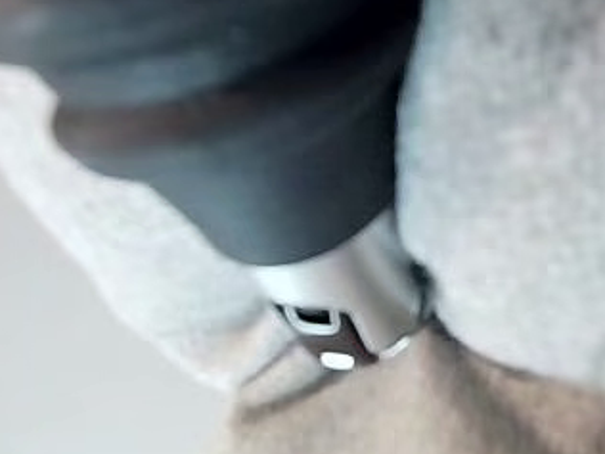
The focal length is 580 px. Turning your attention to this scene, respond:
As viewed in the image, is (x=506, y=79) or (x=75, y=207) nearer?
(x=506, y=79)

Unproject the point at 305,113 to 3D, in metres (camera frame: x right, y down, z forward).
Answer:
(0.000, -0.012, 0.062)

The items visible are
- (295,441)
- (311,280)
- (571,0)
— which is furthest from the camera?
(295,441)

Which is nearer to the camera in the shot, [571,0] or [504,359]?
[571,0]

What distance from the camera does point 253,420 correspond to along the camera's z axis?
0.113m

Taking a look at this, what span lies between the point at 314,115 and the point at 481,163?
2.1 centimetres

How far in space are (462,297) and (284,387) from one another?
43 millimetres

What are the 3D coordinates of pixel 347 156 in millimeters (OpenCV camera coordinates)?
(5, -9, 69)

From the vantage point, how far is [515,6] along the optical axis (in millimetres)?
57

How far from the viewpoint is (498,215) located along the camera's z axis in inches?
2.68

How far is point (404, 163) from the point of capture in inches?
2.91

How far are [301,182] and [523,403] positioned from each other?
45 millimetres

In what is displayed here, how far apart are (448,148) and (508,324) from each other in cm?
2.7

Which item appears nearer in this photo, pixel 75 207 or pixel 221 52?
pixel 221 52

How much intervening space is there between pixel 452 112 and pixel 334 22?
17mm

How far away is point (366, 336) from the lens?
9.0 centimetres

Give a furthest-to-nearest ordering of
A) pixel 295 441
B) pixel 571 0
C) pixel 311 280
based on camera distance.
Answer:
pixel 295 441
pixel 311 280
pixel 571 0

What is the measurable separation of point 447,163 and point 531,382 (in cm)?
3.6

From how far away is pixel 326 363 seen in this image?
0.325ft

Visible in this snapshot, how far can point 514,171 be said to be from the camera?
6.4 cm

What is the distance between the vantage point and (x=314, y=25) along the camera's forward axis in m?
0.060

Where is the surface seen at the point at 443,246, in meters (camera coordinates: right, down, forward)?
(0.019, 0.003, 0.077)

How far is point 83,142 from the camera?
6.6 cm
